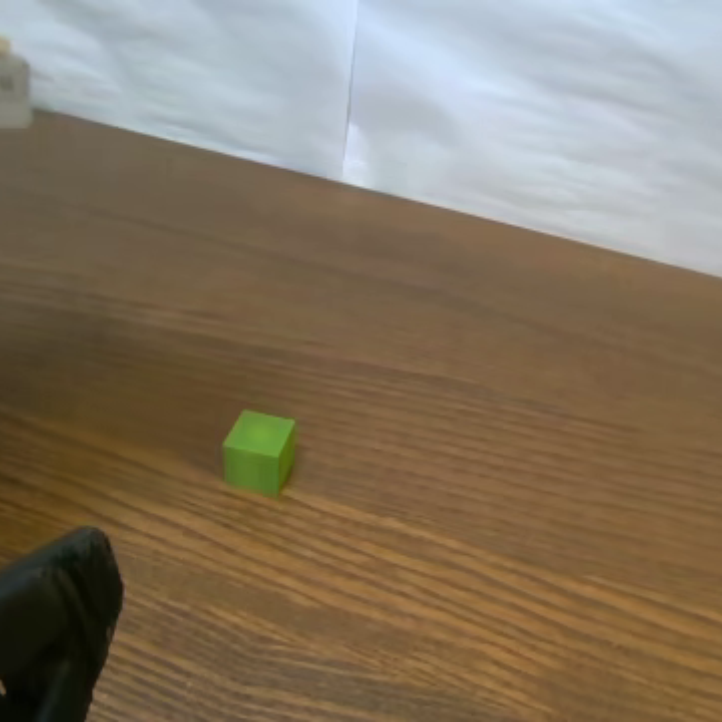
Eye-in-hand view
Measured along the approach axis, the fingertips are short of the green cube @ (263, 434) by 18.8 cm.
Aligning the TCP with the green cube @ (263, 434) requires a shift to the left.
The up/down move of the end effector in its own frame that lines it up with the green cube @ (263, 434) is 10.4 cm down.
